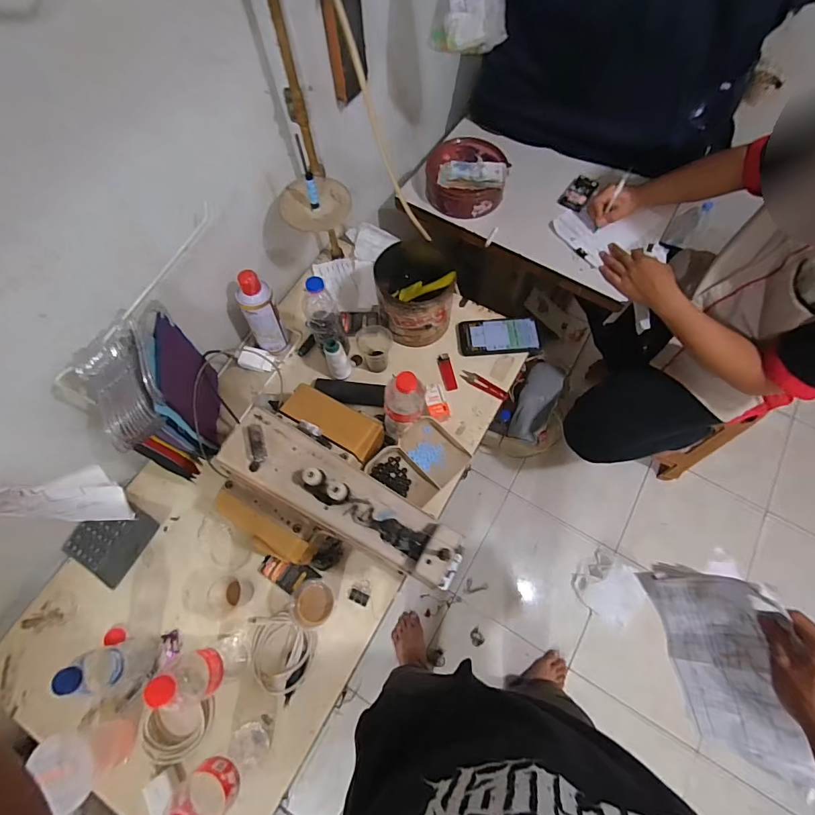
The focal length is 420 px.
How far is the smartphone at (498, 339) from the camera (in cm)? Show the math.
Opposite edges: (457, 339), (539, 335)
Actual size across the view ≈ 17.4 cm
Size in pixels = √((539 − 457)² + (339 − 335)²) = 82 px
Depth = focal length × actual size ÷ size in pixels = 420 × 17.4 ÷ 82 = 89.1 cm
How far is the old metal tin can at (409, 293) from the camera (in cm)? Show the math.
Opposite edges: (415, 239), (415, 347)
Actual size across the view ≈ 21.9 cm
Size in pixels = 347 − 239 = 108 px
Depth = focal length × actual size ÷ size in pixels = 420 × 21.9 ÷ 108 = 85.2 cm
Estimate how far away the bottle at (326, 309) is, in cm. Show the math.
Opposite edges: (309, 276), (348, 352)
Actual size across the view ≈ 16.2 cm
Size in pixels = √((348 − 309)² + (352 − 276)²) = 85 px
Depth = focal length × actual size ÷ size in pixels = 420 × 16.2 ÷ 85 = 80.0 cm
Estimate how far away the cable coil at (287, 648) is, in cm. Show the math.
Opposite edges: (284, 612), (285, 695)
Actual size across the view ≈ 13.4 cm
Size in pixels = √((285 − 284)² + (695 − 612)²) = 83 px
Depth = focal length × actual size ÷ size in pixels = 420 × 13.4 ÷ 83 = 67.8 cm
